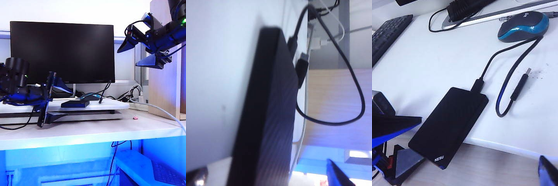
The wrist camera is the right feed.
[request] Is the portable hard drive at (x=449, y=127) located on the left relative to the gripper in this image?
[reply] yes
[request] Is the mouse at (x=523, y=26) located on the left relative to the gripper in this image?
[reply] no
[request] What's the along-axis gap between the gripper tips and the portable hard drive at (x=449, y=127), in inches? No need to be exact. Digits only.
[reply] 7
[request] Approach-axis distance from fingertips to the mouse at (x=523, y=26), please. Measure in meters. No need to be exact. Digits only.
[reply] 0.31
